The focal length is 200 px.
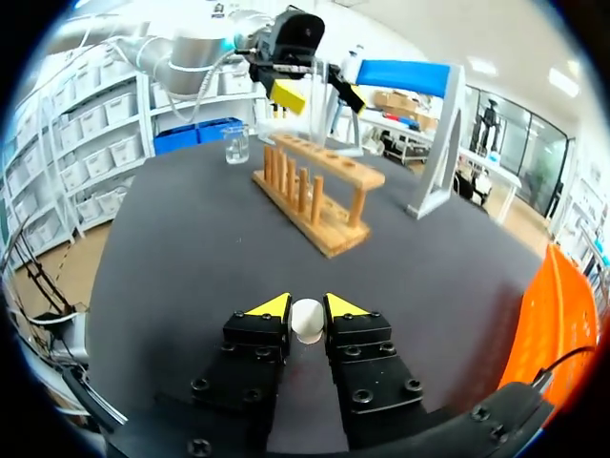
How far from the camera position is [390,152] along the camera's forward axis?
3.090 m

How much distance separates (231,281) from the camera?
0.184 metres

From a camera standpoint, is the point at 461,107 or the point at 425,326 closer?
the point at 425,326

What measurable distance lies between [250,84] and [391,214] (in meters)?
1.794

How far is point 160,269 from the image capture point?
0.595 ft

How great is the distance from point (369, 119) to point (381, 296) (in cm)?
225.4

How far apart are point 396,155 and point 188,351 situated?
11.549 ft

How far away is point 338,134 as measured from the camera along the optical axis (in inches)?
114.81

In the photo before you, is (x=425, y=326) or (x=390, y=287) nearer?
(x=425, y=326)

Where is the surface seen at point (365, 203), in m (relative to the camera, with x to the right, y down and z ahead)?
(0.094, -0.032, 0.324)

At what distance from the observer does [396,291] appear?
18.4cm

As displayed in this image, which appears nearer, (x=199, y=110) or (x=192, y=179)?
(x=192, y=179)

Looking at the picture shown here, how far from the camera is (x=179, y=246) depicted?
0.705 ft

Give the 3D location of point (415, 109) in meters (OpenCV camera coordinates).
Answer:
(2.090, -2.238, 3.098)

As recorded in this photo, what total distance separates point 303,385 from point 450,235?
0.963ft

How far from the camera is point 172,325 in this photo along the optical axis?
0.133 meters

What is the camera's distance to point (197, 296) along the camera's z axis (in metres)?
0.164
